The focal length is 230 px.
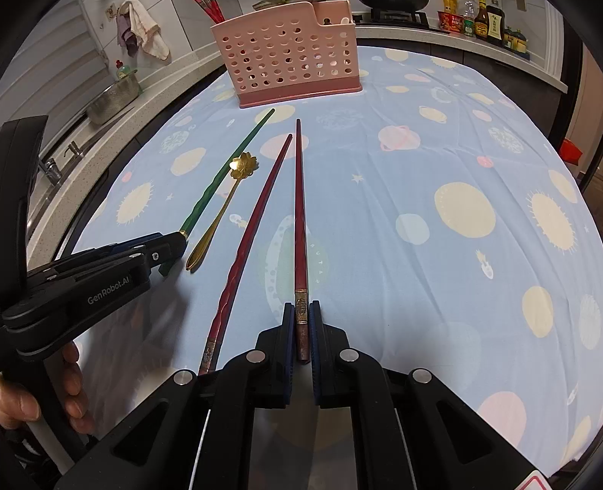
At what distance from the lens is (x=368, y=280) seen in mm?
127

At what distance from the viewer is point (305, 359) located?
0.356ft

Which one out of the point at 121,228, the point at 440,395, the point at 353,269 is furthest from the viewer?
the point at 121,228

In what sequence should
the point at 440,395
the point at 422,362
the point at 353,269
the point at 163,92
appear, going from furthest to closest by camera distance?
the point at 163,92
the point at 353,269
the point at 422,362
the point at 440,395

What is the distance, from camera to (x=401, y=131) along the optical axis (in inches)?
7.81

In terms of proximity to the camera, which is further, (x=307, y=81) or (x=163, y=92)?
(x=163, y=92)

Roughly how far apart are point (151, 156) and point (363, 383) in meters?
0.38

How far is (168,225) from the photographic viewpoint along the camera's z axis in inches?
7.48

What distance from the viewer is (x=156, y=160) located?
0.899ft

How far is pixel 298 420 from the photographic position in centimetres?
9.2

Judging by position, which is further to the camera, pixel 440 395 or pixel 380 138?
pixel 380 138

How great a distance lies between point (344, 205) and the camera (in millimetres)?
160

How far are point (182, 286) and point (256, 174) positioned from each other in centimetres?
11.3

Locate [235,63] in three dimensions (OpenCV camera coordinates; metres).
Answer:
(-0.091, -0.253, 0.246)

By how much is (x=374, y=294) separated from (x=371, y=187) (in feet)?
0.27

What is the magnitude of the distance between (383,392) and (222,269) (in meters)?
0.13

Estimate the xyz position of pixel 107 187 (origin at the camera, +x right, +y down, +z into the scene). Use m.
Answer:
(-0.352, -0.107, 0.310)

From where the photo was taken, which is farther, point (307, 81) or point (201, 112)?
point (201, 112)

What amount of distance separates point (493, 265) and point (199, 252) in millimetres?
203

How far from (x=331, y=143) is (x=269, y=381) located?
0.652 ft

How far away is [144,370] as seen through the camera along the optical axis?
0.12 meters

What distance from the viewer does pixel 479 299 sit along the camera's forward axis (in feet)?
0.34

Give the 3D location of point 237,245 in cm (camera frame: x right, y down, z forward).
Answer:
(-4.4, 0.0, 16.0)
